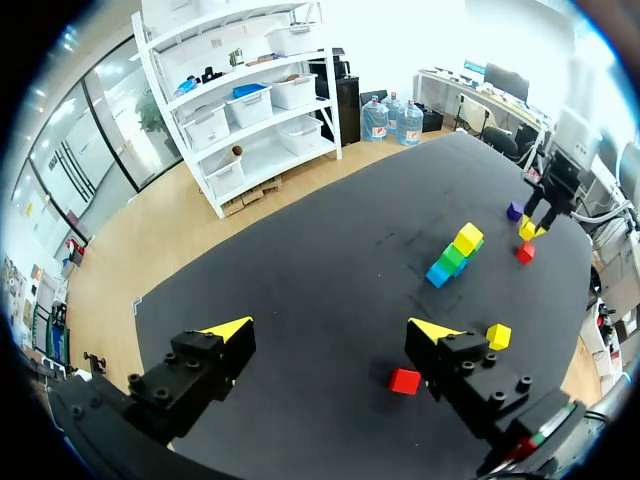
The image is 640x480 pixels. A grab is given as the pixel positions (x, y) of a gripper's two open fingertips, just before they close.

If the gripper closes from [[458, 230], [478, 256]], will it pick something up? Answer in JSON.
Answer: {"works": true}

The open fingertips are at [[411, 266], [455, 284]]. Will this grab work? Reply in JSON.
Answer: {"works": false, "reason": "slips"}

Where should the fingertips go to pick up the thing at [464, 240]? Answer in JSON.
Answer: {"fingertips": [[446, 238], [471, 263]]}

